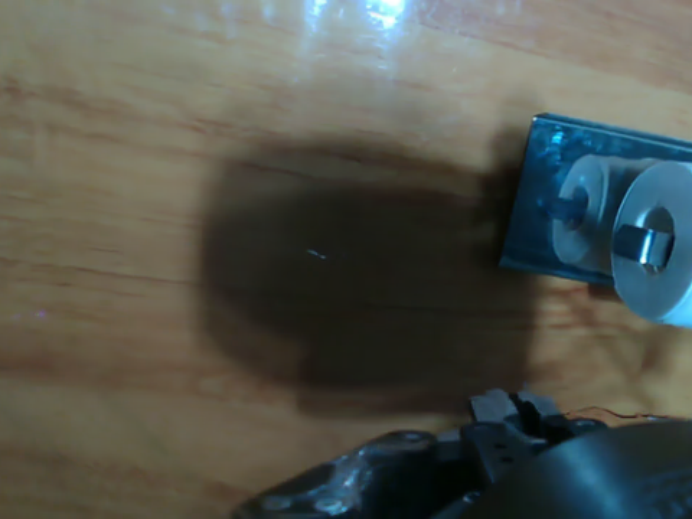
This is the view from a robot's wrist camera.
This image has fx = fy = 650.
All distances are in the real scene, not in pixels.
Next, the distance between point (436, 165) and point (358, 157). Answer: about 1.9 in
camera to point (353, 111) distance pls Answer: about 15.4 in
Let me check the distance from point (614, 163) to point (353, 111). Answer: about 6.5 in
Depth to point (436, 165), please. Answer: about 15.7 in
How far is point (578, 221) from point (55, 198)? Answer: about 12.6 in
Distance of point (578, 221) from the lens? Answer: about 15.9 in
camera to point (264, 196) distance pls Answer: about 16.0 in
